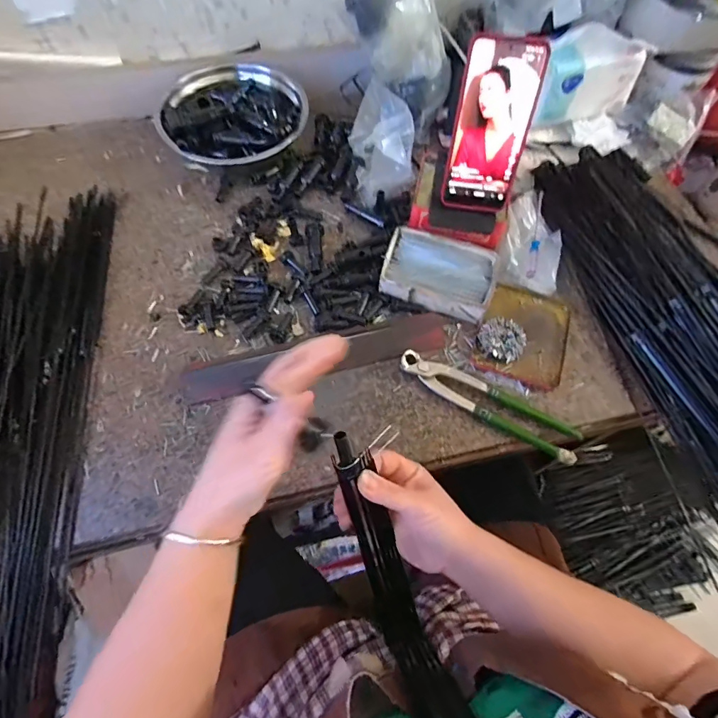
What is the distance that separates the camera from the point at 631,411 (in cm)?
46.4

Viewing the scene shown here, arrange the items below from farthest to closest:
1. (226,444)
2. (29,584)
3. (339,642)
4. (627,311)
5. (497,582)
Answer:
1. (627,311)
2. (339,642)
3. (29,584)
4. (497,582)
5. (226,444)

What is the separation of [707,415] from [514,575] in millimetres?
281

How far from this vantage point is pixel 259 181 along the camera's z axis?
23.11 inches

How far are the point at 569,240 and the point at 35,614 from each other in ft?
2.244

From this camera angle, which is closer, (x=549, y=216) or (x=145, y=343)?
(x=145, y=343)

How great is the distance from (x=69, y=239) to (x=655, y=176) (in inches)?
31.54

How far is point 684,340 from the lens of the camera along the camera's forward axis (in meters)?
0.467

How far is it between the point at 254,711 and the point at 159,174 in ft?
2.173

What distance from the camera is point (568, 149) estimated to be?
0.618 metres

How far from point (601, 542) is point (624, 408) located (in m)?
0.681

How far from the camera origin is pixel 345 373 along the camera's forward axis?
0.473m

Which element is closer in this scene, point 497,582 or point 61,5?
point 497,582

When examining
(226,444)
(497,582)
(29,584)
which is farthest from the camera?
(29,584)

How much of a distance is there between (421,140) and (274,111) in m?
0.220

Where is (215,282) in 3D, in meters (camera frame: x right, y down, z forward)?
(-0.176, -0.094, 0.522)

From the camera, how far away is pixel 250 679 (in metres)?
0.455

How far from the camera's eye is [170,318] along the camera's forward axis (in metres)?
0.497

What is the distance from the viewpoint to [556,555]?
0.561 metres

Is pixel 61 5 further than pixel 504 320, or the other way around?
pixel 61 5

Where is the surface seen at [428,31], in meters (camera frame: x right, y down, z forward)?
(0.090, -0.426, 0.552)

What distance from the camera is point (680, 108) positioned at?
0.625m

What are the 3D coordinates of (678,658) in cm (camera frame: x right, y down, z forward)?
(23.5, 22.0, 31.2)
